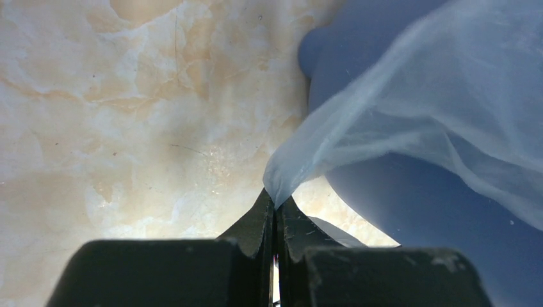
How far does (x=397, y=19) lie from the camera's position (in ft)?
0.432

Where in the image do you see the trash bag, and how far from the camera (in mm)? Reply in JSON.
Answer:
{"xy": [410, 109], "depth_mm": 144}

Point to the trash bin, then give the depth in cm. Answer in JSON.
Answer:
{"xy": [416, 217], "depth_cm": 14.8}

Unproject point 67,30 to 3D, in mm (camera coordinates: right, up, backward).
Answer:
(-92, 54, -120)

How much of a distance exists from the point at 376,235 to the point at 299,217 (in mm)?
277

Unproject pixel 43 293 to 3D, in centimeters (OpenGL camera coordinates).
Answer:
(-12.6, -7.6, -14.8)

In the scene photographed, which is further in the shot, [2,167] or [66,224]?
[66,224]

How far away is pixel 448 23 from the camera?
121mm

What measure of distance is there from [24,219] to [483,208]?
0.216m

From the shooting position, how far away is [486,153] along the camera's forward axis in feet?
0.431

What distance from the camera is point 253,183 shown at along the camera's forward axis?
206mm

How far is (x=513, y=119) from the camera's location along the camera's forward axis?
0.125 meters

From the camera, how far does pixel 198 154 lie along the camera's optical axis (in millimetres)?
174

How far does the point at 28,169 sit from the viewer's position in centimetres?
12.8

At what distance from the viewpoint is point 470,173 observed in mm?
129

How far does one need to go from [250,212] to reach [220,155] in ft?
0.272

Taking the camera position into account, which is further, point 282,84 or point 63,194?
point 282,84

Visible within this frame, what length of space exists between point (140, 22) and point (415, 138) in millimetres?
152
